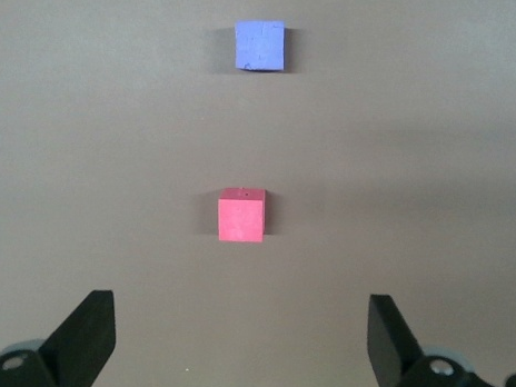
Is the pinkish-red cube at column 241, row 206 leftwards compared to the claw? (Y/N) Y.
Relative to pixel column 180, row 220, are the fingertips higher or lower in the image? Lower.
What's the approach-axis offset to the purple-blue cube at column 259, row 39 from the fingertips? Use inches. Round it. Roughly 15 inches.
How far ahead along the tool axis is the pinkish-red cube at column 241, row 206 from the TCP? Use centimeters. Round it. Roughly 41 centimeters.
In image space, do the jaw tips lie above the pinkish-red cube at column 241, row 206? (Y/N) N.
